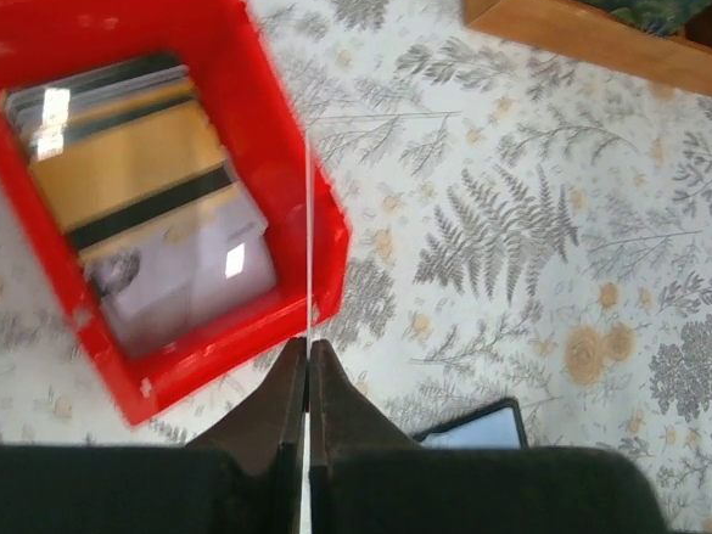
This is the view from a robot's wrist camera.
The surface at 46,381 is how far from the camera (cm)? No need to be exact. Close to 24 cm.
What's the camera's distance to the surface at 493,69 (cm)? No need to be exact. Estimated at 39 cm.
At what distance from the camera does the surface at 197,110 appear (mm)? 266 mm or so.
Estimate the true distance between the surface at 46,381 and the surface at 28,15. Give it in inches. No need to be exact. ~6 in
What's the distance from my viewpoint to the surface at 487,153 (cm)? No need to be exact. Looks like 38 cm.
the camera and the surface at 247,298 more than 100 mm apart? Yes.
